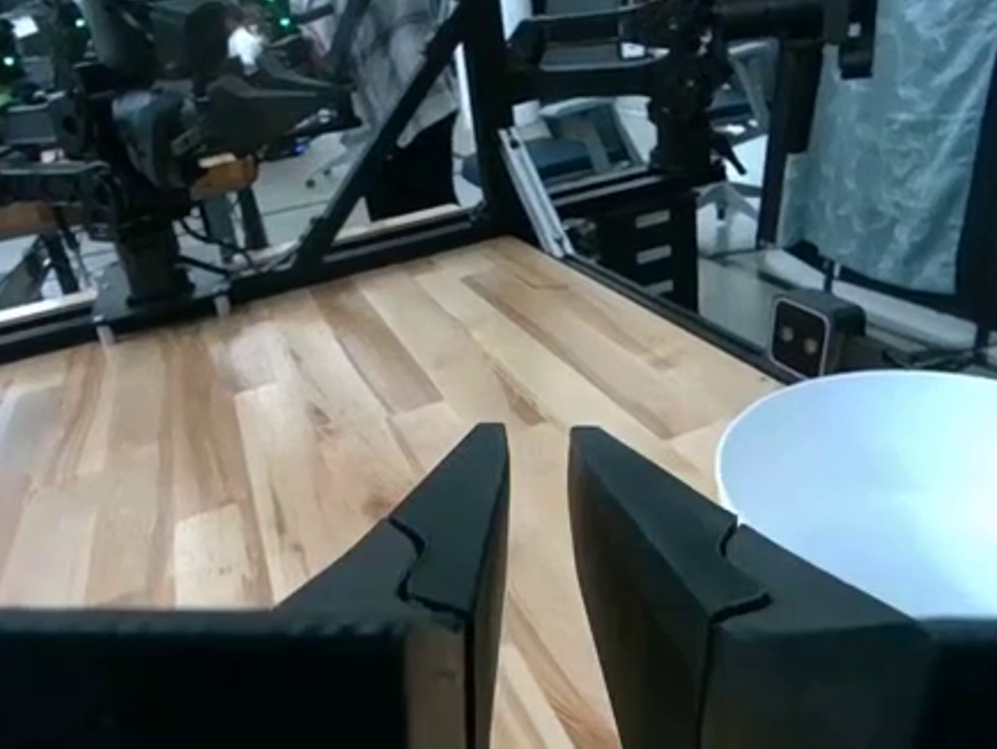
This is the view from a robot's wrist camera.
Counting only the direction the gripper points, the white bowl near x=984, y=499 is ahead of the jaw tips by 0.169 m.
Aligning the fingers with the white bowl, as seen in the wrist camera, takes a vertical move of 0.109 m down.
